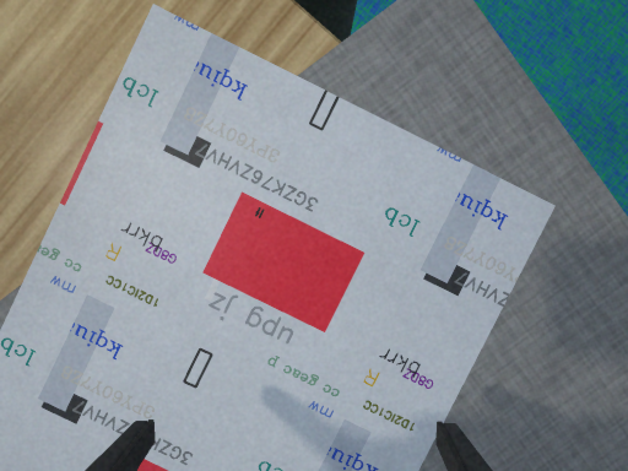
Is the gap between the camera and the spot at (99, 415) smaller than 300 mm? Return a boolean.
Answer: True
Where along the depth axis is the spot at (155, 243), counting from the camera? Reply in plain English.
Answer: It's about 186 mm away.
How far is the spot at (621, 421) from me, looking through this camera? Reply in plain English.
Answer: Around 190 mm.
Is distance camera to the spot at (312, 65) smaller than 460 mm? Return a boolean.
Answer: True
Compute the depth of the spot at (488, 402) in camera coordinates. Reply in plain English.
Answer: Approximately 190 mm.
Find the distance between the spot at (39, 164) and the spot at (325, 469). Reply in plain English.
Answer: Around 199 mm, point to point.
